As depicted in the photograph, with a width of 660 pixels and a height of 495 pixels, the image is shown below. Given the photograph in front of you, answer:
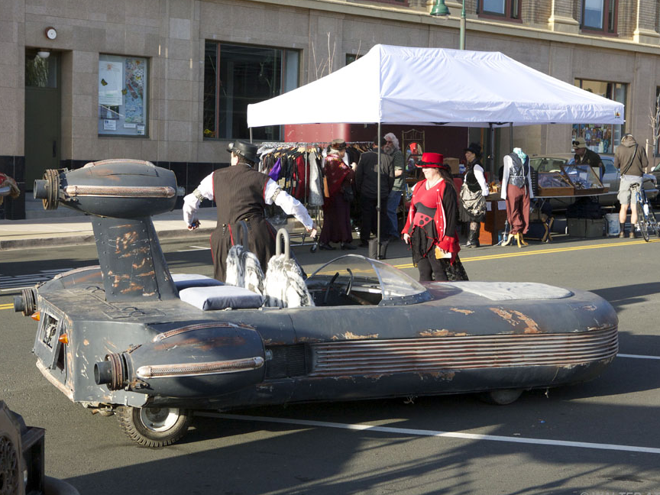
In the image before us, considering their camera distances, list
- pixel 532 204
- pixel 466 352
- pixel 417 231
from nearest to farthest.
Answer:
pixel 466 352
pixel 417 231
pixel 532 204

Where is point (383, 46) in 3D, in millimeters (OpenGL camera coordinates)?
(846, 3163, -14147)

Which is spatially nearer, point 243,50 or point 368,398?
point 368,398

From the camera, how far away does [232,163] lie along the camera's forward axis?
7.97 metres

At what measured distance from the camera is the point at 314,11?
24.4m

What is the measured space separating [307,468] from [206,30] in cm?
1908

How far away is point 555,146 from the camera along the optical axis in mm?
30358

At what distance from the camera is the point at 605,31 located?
105ft

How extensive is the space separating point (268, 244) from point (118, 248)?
2.20 metres

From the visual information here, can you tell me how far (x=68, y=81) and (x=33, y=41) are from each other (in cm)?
125

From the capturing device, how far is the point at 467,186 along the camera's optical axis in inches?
619

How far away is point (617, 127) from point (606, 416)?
27.8 meters

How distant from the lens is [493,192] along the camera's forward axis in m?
16.5

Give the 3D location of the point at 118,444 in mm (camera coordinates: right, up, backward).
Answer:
(-1290, -1201, -5477)

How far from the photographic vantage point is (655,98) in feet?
110

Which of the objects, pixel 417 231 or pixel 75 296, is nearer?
pixel 75 296

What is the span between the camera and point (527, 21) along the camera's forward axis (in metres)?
29.6

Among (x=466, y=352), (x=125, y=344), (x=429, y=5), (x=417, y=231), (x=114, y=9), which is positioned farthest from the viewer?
(x=429, y=5)

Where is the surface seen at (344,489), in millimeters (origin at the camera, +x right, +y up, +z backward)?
(80, -1303, -4860)

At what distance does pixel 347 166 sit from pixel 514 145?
16277 mm

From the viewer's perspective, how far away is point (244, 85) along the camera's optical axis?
2391 cm

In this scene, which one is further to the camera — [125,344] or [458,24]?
[458,24]

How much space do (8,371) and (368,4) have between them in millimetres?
20514
